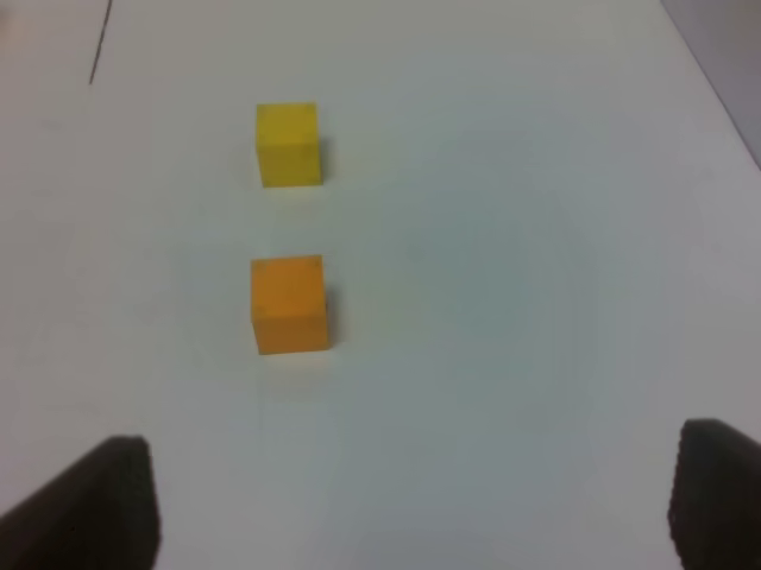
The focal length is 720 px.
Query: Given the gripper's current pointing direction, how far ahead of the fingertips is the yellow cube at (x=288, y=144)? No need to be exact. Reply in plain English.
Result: 36 centimetres.
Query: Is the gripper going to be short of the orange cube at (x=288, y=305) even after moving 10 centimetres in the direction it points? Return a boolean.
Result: true
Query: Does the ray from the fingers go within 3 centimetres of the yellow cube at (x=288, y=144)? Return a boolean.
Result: false
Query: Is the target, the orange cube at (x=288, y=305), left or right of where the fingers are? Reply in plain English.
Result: I'm going with left.
